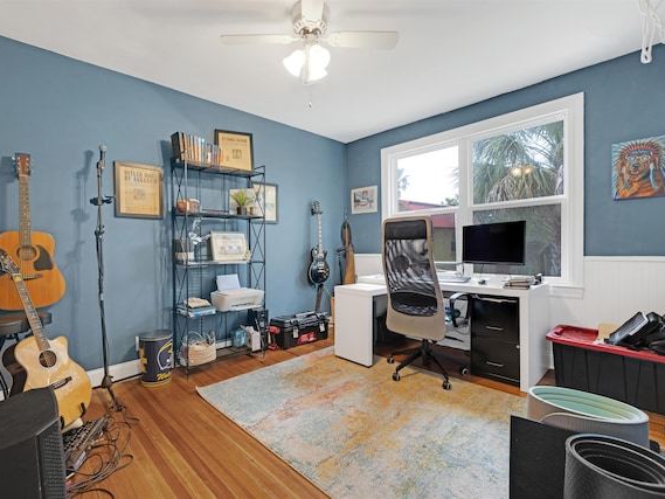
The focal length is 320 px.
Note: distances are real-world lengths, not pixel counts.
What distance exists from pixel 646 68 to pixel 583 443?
116 inches

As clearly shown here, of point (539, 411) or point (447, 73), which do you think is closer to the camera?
point (539, 411)

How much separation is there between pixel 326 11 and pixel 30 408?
7.99 feet

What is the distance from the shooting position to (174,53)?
239 cm

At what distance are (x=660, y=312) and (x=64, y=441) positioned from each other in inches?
155

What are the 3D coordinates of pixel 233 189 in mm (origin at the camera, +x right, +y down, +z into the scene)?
(-1058, -631, 3366)

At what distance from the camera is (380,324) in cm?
342

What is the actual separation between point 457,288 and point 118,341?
2.86 metres

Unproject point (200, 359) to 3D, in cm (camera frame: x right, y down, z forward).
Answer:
(-114, 95, 273)

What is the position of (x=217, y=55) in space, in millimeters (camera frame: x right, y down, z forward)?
(-880, -1482, 2424)

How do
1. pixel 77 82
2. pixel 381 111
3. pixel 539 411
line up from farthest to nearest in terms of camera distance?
1. pixel 381 111
2. pixel 77 82
3. pixel 539 411

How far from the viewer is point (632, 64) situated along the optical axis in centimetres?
252

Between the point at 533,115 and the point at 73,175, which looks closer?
the point at 73,175

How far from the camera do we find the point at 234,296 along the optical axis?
9.69ft

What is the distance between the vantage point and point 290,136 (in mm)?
3925

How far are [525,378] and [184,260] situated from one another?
2869mm

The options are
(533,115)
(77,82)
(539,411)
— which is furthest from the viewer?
(533,115)

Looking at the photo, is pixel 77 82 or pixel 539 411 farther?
pixel 77 82

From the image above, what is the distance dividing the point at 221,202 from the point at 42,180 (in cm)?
141

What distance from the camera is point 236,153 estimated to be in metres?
3.31

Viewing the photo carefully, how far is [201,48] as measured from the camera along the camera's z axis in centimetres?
234

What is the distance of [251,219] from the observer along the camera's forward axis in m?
3.44

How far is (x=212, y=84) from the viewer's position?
286cm
